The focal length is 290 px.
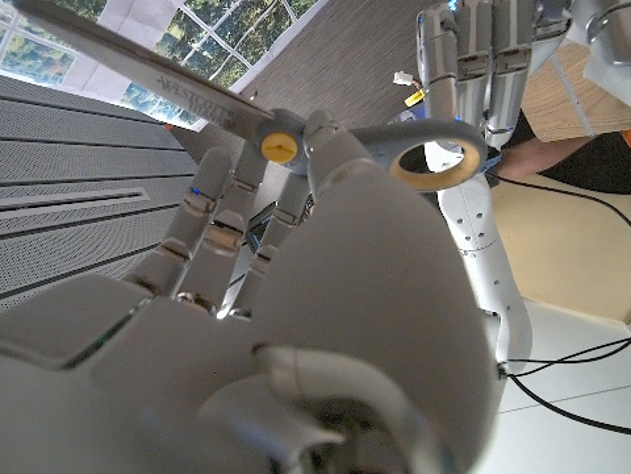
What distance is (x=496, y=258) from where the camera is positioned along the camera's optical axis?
1.464 feet

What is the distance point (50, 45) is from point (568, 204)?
2.062m

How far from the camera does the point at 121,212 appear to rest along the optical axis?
1.456m

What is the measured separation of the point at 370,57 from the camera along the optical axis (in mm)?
1739

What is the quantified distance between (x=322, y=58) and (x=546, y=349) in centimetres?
181.1

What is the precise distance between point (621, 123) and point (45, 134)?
1.943 metres

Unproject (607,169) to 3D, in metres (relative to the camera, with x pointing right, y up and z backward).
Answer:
(1.404, 0.298, -1.588)

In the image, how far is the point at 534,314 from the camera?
156.5 cm

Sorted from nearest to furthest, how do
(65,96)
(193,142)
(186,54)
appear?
(186,54), (65,96), (193,142)

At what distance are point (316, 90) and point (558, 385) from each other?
1.774 metres

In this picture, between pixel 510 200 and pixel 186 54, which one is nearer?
pixel 186 54

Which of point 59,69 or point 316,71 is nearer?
point 59,69

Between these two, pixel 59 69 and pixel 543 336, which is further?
pixel 543 336

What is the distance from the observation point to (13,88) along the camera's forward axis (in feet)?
4.135

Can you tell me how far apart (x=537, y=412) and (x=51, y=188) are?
7.337ft

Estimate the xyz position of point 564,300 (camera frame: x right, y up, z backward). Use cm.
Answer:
(115.2, -28.0, -148.8)

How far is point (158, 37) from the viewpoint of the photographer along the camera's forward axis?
671 millimetres

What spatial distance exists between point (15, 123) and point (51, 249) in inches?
23.23

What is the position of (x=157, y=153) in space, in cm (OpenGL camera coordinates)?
(-108.3, 52.4, -190.7)

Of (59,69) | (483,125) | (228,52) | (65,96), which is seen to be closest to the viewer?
(483,125)

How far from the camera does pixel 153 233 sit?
1.562 metres

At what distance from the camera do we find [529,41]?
0.579 feet

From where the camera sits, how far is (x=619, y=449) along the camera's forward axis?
114.8 cm
